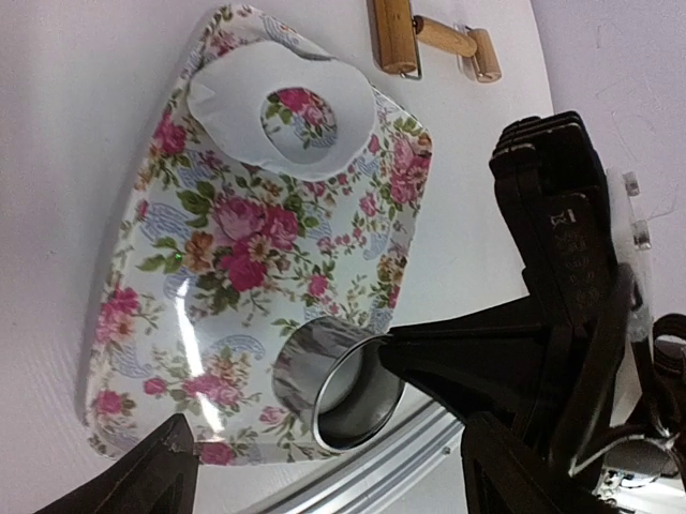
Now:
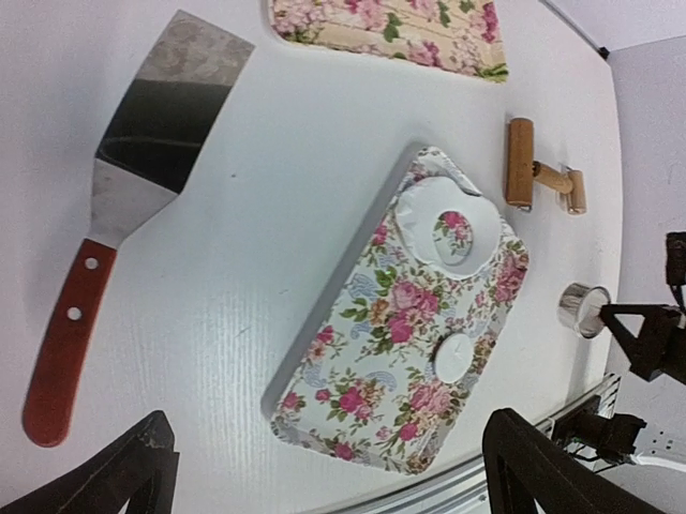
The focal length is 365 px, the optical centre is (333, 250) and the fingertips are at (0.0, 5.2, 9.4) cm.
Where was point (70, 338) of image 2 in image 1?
out of view
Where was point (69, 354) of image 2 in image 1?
out of view
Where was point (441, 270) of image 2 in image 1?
[287, 171]
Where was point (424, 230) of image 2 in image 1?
[246, 120]
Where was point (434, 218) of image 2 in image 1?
[260, 101]
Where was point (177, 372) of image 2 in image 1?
out of view
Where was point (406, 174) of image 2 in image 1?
[199, 45]
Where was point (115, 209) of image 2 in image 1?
out of view
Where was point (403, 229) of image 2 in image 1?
[205, 123]
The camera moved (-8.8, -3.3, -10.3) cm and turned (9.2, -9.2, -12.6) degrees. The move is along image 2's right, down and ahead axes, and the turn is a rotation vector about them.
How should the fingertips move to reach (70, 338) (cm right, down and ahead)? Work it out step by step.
Same point in image 1: out of view, so can't triangulate
Estimated depth ≈ 14.8 cm
Right of the camera ≈ -13.4 cm
Down from the camera ≈ 4.5 cm
Offset = (right, down, depth) − fingertips = (-13.4, 4.5, 14.8) − (0.0, 5.2, 9.4) = (-13.4, -0.7, 5.4) cm
Between the fingers? no
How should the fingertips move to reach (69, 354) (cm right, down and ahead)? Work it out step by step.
Same point in image 1: out of view, so can't triangulate
Estimated depth ≈ 14.5 cm
Right of the camera ≈ -13.3 cm
Down from the camera ≈ 5.2 cm
Offset = (right, down, depth) − fingertips = (-13.3, 5.2, 14.5) − (0.0, 5.2, 9.4) = (-13.3, 0.0, 5.1) cm
Between the fingers? no
